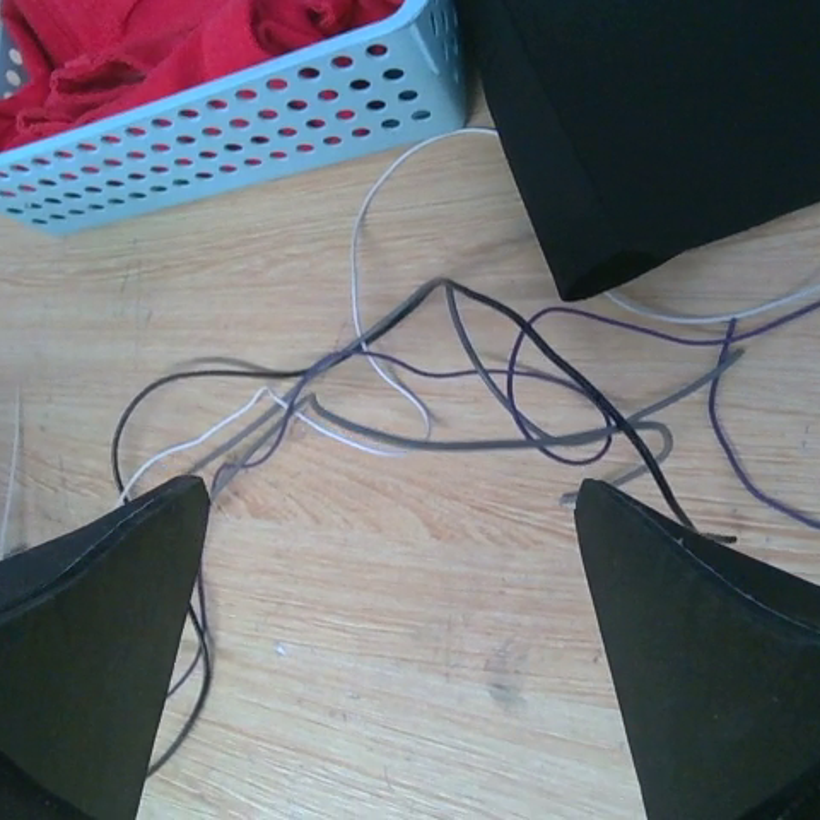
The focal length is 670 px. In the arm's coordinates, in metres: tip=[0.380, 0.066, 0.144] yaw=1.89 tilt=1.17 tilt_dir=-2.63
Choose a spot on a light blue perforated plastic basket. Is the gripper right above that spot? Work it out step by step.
Light blue perforated plastic basket: pixel (378, 86)
Spot straight below the gripper: (535, 534)
Gap right in the image ~ -0.041 m
Gap up in the image ~ 0.177 m
Image right, in the arm's axes = (cos(yaw), sin(yaw)) = (cos(1.89), sin(1.89)) = (-0.314, 0.949)
Image up, in the arm's axes = (-sin(yaw), cos(yaw)) = (-0.949, -0.314)
Move = gap right * image right + gap up * image up = -0.041 * (-0.314, 0.949) + 0.177 * (-0.949, -0.314) = (-0.155, -0.094) m
Goal = tip + move = (0.380, 0.066) + (-0.155, -0.094) = (0.225, -0.028) m
Distance to move = sqrt((-0.155)**2 + (-0.094)**2) = 0.181 m
Lined up (within 0.02 m)? 0.181 >= 0.02, so no
